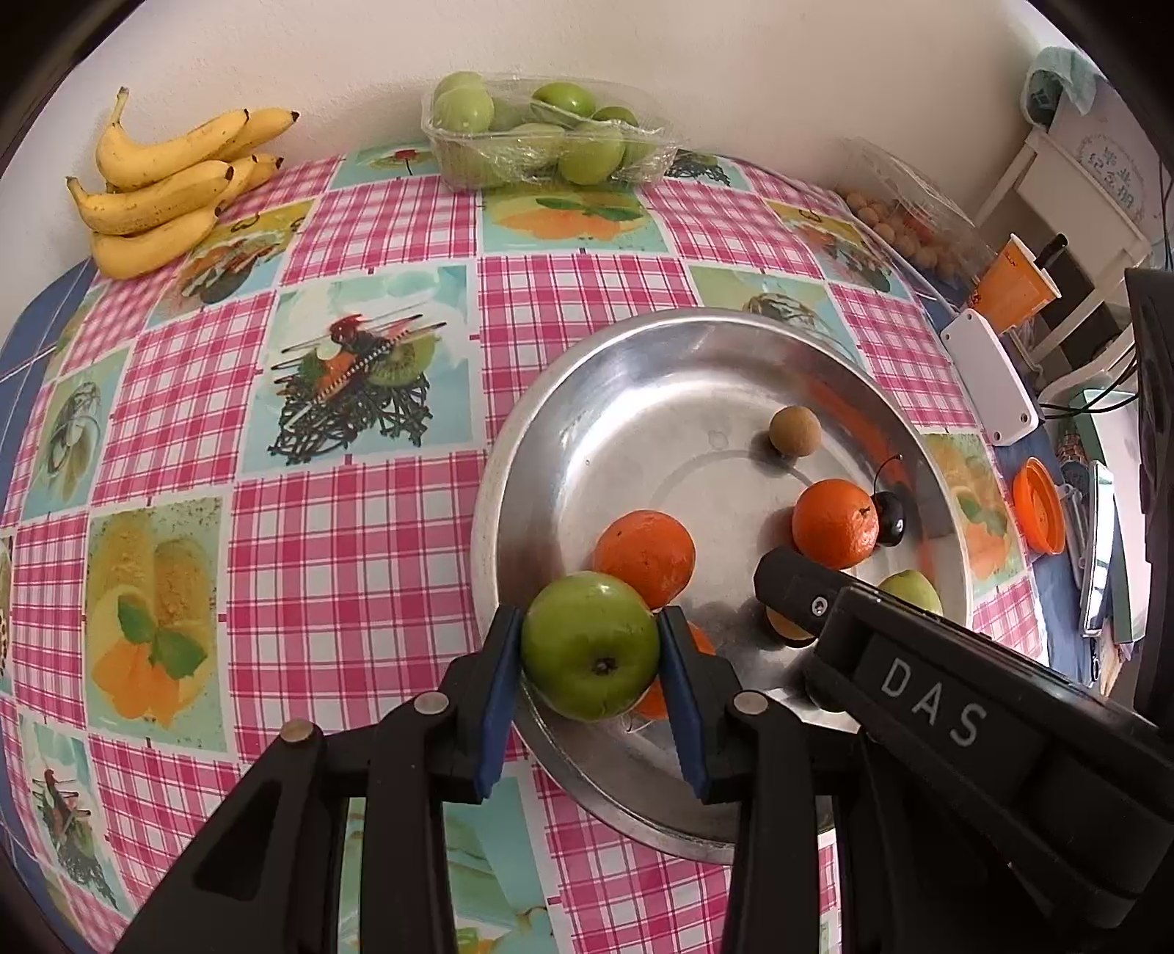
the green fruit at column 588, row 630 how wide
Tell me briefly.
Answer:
Probably around 34 millimeters.
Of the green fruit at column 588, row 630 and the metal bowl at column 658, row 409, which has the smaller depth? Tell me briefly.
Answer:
The nearer one is the green fruit.
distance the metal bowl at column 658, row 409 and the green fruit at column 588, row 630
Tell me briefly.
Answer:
roughly 129 millimeters
